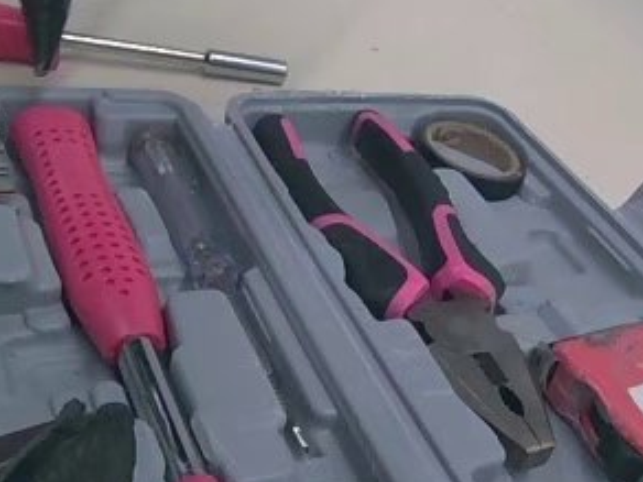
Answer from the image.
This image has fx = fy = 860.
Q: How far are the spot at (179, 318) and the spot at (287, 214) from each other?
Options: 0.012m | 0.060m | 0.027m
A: 0.060m
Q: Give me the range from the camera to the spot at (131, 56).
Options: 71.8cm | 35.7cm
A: 35.7cm
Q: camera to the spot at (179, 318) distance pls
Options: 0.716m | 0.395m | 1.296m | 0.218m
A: 0.218m
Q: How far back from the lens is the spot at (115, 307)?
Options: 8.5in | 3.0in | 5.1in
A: 8.5in
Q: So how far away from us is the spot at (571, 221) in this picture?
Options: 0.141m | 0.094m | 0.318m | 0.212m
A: 0.318m
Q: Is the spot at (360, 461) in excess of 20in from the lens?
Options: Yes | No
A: No
